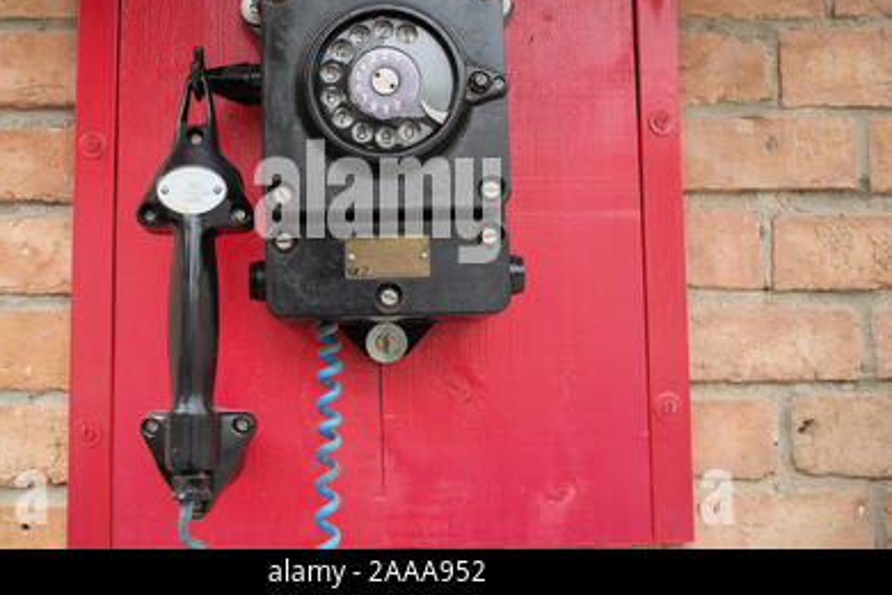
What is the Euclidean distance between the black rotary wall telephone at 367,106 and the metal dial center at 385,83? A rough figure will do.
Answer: Roughly 2 centimetres
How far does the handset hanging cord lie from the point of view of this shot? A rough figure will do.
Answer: Roughly 92 centimetres
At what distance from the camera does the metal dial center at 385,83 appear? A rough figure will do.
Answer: Roughly 86 centimetres
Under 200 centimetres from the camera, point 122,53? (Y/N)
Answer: Y
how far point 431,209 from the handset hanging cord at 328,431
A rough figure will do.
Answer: Roughly 17 centimetres
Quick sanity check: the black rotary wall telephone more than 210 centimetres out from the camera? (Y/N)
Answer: N
